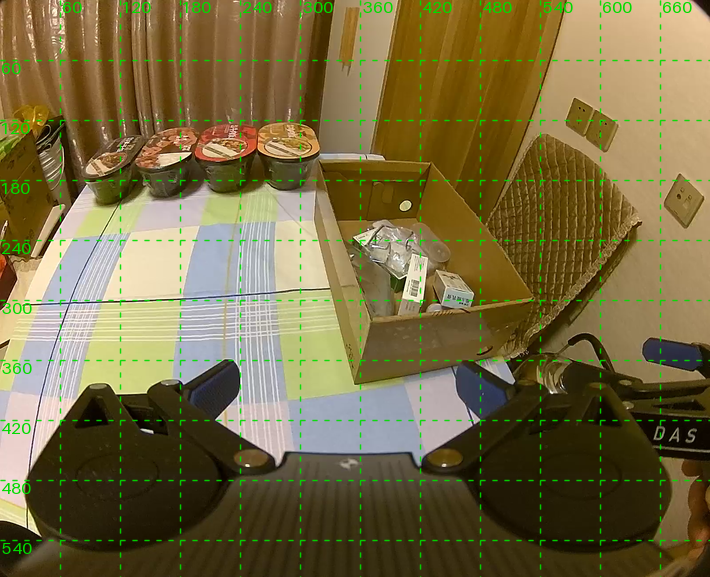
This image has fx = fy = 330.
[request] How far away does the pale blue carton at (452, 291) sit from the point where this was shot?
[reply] Maybe 412mm.
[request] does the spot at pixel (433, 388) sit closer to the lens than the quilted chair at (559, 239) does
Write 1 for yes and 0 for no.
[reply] 1
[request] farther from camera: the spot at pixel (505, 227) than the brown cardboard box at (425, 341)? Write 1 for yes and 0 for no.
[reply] 1
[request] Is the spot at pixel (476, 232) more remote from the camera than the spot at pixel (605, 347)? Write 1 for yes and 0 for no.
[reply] 0
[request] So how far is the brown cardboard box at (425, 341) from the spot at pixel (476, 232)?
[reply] It comes to 208mm.
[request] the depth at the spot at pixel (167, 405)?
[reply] It's roughly 77mm from the lens.
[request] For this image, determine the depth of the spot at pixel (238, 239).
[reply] 561mm.
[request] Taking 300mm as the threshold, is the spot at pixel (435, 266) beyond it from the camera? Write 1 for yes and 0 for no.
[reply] 1
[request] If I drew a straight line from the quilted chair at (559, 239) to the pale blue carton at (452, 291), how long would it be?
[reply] ~556mm
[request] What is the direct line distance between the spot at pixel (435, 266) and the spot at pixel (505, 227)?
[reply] 568mm
